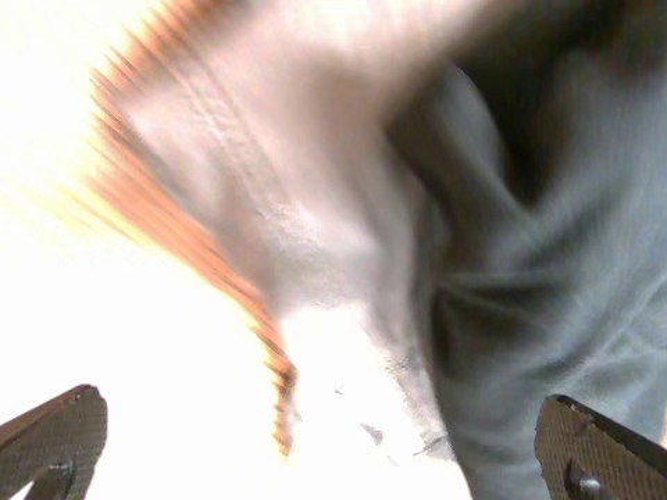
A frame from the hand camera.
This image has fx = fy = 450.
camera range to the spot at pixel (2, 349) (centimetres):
15.5
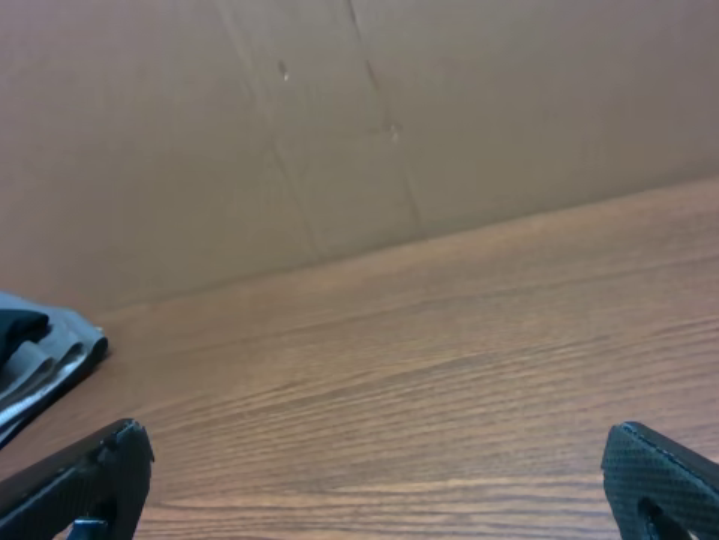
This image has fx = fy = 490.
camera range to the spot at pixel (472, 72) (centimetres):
55.2
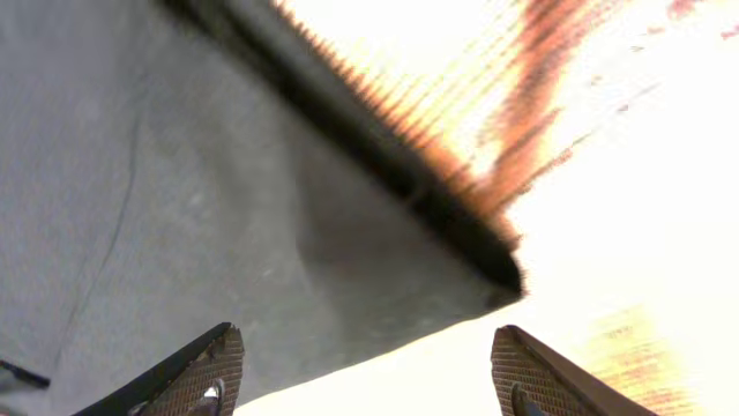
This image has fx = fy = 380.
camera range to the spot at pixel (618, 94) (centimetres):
8.4
